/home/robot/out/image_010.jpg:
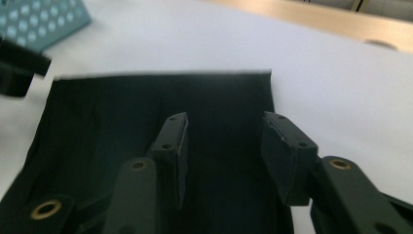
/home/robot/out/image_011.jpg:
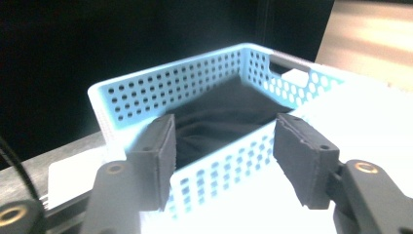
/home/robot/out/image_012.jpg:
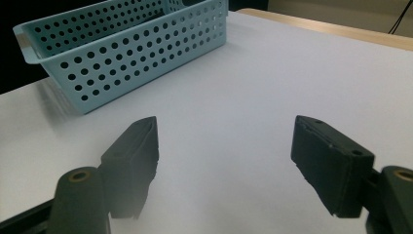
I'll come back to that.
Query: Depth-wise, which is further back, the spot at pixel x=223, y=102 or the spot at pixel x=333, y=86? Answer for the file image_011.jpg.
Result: the spot at pixel x=223, y=102
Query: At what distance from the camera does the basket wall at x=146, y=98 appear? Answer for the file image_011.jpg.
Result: 34 cm
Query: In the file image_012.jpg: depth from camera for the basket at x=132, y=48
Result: 27 cm
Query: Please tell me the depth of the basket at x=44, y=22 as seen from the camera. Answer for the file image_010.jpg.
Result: 29 cm
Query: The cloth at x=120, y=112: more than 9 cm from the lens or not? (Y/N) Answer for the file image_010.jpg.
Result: Y
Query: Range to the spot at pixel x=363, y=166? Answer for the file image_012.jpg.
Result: 7 cm
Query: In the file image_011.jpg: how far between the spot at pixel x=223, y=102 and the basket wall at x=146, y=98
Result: 13 cm
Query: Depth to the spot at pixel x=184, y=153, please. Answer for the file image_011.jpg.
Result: 29 cm
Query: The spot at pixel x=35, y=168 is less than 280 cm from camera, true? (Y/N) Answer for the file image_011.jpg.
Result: Y
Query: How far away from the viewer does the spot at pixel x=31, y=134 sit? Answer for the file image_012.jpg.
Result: 26 cm
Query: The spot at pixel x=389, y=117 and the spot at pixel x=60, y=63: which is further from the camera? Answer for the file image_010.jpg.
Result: the spot at pixel x=60, y=63
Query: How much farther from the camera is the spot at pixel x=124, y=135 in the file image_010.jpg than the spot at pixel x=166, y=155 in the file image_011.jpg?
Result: 12 cm
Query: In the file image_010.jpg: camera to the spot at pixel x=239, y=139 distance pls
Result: 18 cm
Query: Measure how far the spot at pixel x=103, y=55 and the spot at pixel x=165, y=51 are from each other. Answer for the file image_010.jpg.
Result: 9 cm
